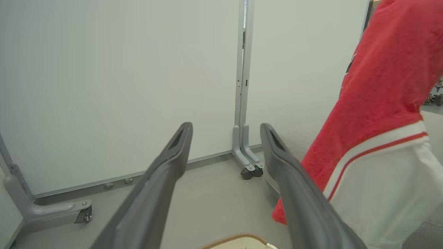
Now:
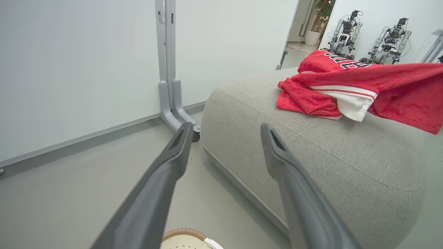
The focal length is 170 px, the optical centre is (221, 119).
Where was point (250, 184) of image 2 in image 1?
hidden
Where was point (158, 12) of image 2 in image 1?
[238, 80]
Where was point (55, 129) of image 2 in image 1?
hidden
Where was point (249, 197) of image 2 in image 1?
hidden
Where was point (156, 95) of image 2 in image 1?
[230, 136]
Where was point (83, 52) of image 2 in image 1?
[191, 107]
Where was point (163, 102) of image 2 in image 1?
[234, 141]
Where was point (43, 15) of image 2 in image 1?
[175, 87]
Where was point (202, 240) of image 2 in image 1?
[265, 244]
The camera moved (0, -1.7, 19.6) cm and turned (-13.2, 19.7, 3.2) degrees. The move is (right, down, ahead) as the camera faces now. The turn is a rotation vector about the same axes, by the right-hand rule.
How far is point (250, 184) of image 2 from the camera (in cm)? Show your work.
Same point in image 1: hidden, so can't triangulate
Estimated depth: about 45.7 cm
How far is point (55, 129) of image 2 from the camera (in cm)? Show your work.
Same point in image 1: hidden, so can't triangulate
Estimated depth: about 53.5 cm
